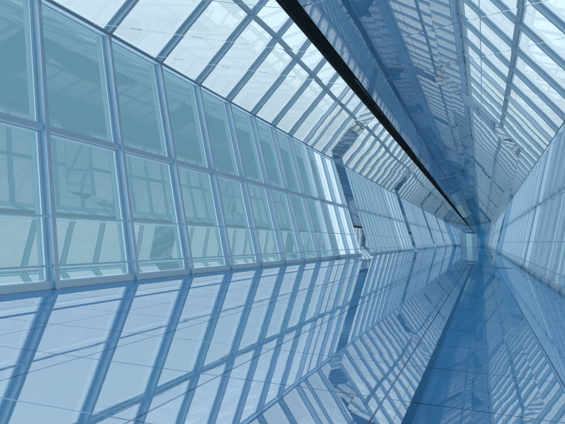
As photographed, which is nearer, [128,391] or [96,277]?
[128,391]

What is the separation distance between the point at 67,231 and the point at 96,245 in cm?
331

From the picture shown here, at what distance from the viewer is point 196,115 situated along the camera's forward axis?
39326 mm

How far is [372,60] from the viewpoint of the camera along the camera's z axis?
903 cm

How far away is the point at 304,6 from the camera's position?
6.62 metres

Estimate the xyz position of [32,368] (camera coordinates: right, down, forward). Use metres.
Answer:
(-1.53, 0.91, 3.84)

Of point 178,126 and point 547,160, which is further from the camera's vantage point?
point 178,126

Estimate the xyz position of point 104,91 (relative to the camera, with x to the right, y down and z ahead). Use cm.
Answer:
(-1422, -934, 4401)

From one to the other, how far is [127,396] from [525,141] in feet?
63.0

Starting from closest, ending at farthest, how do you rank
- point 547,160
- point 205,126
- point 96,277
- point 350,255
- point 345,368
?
point 345,368, point 96,277, point 205,126, point 547,160, point 350,255

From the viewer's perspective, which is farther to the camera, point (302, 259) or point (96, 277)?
point (302, 259)

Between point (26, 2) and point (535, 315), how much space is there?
52400 millimetres

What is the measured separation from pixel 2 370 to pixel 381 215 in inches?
1418

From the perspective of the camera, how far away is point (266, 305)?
24.6 feet

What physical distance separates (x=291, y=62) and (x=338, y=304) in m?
4.08

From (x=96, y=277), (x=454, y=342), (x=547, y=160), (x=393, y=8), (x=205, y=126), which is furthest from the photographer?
(x=547, y=160)

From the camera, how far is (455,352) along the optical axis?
5.00 m

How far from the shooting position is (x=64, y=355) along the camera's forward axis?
4223 millimetres

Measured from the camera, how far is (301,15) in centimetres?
726

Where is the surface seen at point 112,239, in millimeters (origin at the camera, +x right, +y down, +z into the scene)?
(-11601, 1694, 40461)

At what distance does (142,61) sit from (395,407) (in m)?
43.7

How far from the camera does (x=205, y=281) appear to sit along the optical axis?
34.2 ft

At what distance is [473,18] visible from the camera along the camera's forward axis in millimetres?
7789
